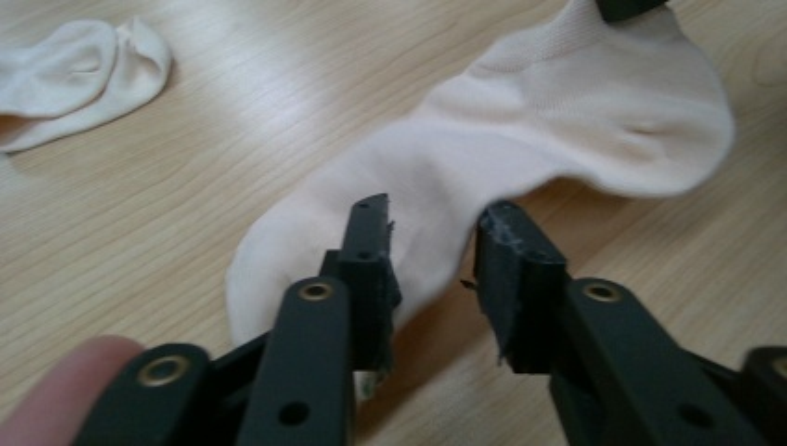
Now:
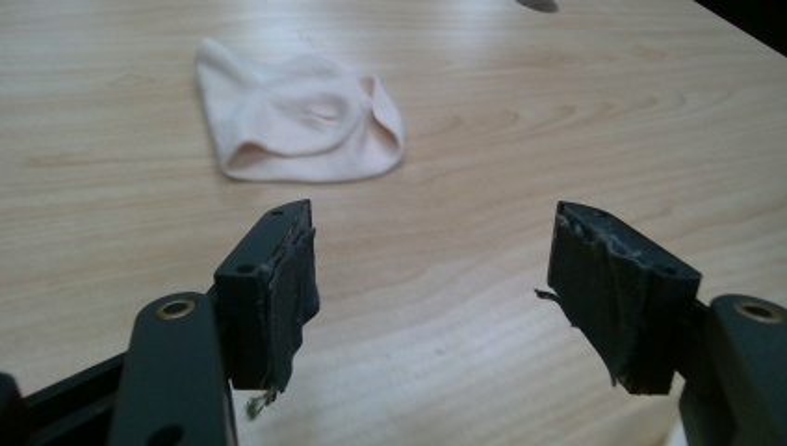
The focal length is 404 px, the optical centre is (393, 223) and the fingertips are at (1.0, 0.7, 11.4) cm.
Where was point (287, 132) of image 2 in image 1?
[54, 96]
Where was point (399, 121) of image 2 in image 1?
[161, 45]
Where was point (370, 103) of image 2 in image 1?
[131, 40]
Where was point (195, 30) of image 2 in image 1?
out of view
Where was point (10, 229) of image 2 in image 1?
out of view
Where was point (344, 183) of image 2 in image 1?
[115, 120]
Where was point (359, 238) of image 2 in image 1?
[125, 159]
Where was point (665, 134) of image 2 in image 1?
out of view
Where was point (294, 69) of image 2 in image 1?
[57, 40]
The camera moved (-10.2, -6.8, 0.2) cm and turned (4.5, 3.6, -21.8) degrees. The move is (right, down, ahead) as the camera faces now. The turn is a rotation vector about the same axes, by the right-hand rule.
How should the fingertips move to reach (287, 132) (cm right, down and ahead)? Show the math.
In image 1: (54, 96)
Lens distortion: small
Corrected for the turn = (54, 96) rotated by (-4.5, -3.6, 21.8) degrees = (90, 2)
Shift in x = 90 − 287 = -197 px
Pixels from centre = 90 − 393 = -303 px
Depth = (focal length × move right − pixels from centre × move ahead) / shift = (404 × (-10.2) − (-303) × 0.2) / (-197) = (-4120.8 − (-60.6)) / (-197) = -4060.2 / (-197) = 20.6 cm
Right of the camera = (x − centre x) × depth / focal length = (287 − 393) × 20.6 / 404 = -5.4 cm
Down from the camera = (y − centre y) × depth / focal length = (132 − 223) × 20.6 / 404 = -4.6 cm
From the fingertips = (right, down, depth) − fingertips = (-5.4, -4.6, 20.6) − (1.0, 0.7, 11.4) = (-6.4, -5.3, 9.2) cm
Would the fingertips close on that exact spot? no
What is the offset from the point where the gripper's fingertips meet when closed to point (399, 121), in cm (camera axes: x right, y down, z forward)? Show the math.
In image 1: (161, 45)
Lens distortion: small
Corrected for the turn = (161, 45) rotated by (-4.5, -3.6, 21.8) degrees = (214, -1)
Shift in x = 214 − 399 = -185 px
Pixels from centre = 214 − 393 = -179 px
Depth = (focal length × move right − pixels from centre × move ahead) / shift = (404 × (-10.2) − (-179) × 0.2) / (-185) = (-4120.8 − (-35.8)) / (-185) = -4085 / (-185) = 22.1 cm
Right of the camera = (x − centre x) × depth / focal length = (399 − 393) × 22.1 / 404 = 0.3 cm
Down from the camera = (y − centre y) × depth / focal length = (121 − 223) × 22.1 / 404 = -5.6 cm
From the fingertips = (right, down, depth) − fingertips = (0.3, -5.6, 22.1) − (1.0, 0.7, 11.4) = (-0.7, -6.3, 10.7) cm
Would the fingertips close on that exact spot? no
